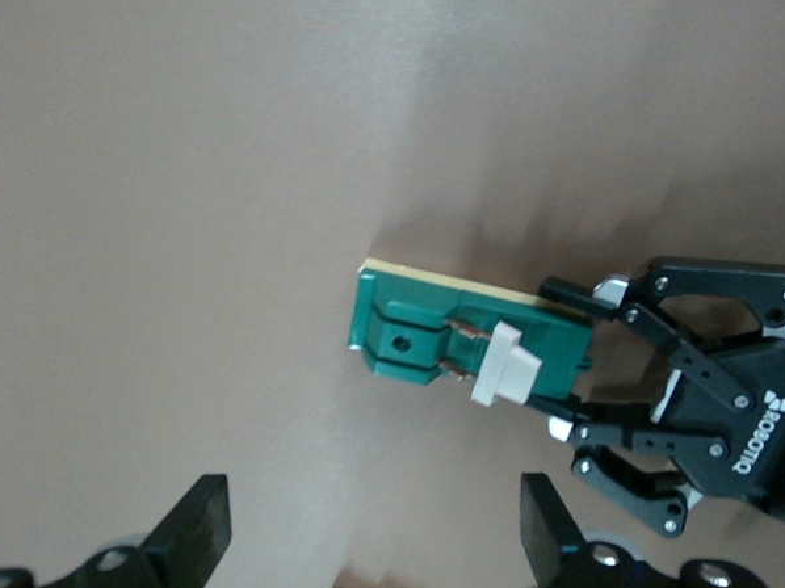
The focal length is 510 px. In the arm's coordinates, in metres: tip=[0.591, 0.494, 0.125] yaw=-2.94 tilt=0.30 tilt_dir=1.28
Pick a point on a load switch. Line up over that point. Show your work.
Load switch: at (464, 344)
Spot straight below the gripper: (407, 365)
Gap right in the image ≈ 0.026 m
Gap up in the image ≈ 0.005 m
Image right, in the arm's axes = (cos(yaw), sin(yaw)) = (cos(-2.94), sin(-2.94)) = (-0.980, -0.200)
Image up, in the arm's axes = (-sin(yaw), cos(yaw)) = (0.200, -0.980)
Move = gap right * image right + gap up * image up = 0.026 * (-0.980, -0.200) + 0.005 * (0.200, -0.980) = (-0.024, -0.010) m
New position = tip + move = (0.591, 0.494) + (-0.024, -0.010) = (0.567, 0.484) m
Length of the move = sqrt((-0.024)^2 + (-0.010)^2) = 0.026 m
Already lined up (within 0.02 m)? 0.026 >= 0.02, so no
